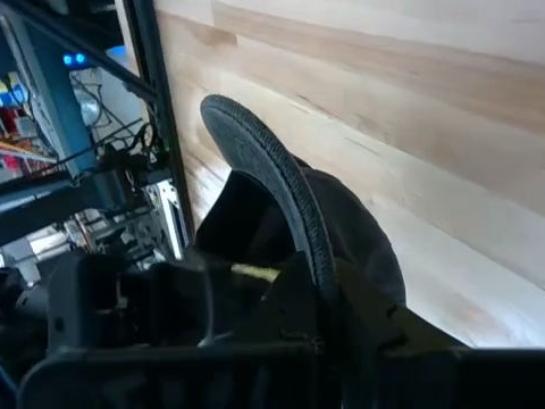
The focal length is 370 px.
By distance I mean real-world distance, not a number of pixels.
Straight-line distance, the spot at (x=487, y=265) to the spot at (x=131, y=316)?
around 22.4 cm

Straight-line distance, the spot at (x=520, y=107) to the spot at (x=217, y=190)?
around 45.6 cm

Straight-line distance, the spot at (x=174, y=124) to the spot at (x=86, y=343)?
around 50.5 cm

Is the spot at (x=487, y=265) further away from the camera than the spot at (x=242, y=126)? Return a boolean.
true

